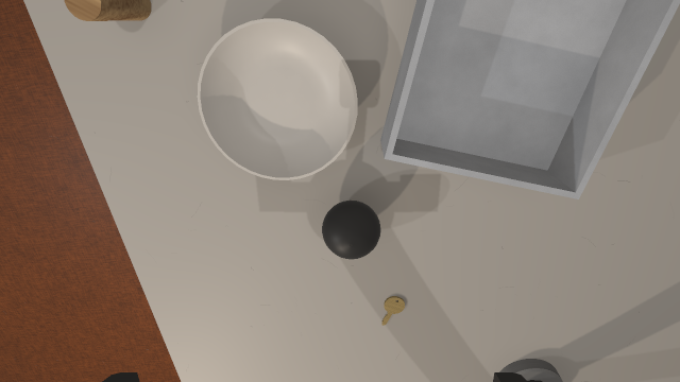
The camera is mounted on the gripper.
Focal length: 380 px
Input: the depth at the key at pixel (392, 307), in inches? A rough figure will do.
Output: 20 in.
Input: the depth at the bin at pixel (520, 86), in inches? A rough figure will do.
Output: 16 in.
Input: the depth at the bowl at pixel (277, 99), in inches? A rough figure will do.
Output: 16 in.
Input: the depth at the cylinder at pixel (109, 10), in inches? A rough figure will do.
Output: 13 in.
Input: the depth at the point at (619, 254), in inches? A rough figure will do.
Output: 19 in.
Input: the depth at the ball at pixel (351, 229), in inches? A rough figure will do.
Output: 16 in.
